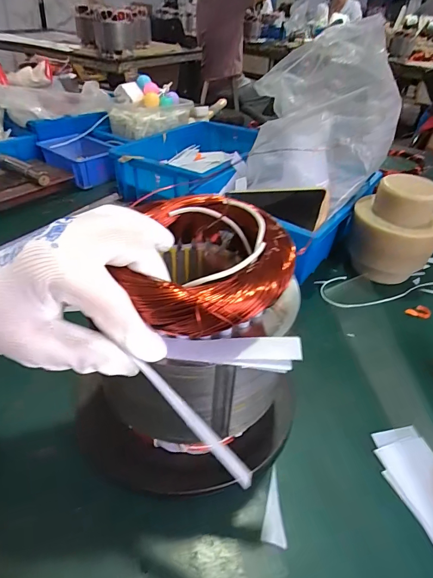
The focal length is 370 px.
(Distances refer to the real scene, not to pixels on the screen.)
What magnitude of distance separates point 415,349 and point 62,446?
0.377 metres

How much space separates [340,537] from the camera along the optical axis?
0.284 metres

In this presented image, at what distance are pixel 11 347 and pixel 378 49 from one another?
530 mm

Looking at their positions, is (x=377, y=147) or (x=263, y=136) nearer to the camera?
(x=377, y=147)

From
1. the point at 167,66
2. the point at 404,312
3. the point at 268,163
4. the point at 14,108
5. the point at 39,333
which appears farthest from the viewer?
the point at 167,66

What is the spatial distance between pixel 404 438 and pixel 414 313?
18.4 cm

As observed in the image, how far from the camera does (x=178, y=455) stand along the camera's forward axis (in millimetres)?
302

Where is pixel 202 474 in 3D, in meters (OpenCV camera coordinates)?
(-0.011, 0.147, 0.294)

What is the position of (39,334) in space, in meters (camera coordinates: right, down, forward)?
(-0.093, 0.024, 0.195)

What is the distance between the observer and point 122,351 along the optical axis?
0.672ft

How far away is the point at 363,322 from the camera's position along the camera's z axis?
0.452 metres

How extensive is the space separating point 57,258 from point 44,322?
0.118 ft

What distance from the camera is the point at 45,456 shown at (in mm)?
304

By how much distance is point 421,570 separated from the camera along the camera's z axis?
0.860 ft

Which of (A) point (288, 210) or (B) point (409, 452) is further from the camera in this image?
(A) point (288, 210)

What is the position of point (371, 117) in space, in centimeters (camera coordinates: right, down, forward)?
(19.8, -21.8, 47.4)

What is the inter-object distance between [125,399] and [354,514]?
20.7 cm

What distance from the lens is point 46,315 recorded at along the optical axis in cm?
19.9

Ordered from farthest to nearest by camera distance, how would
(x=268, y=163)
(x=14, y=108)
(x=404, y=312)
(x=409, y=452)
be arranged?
1. (x=14, y=108)
2. (x=268, y=163)
3. (x=404, y=312)
4. (x=409, y=452)

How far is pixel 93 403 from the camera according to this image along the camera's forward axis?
1.067ft

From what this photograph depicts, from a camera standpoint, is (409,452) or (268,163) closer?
(409,452)

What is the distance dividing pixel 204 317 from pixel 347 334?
0.281 metres

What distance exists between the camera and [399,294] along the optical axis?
19.57 inches
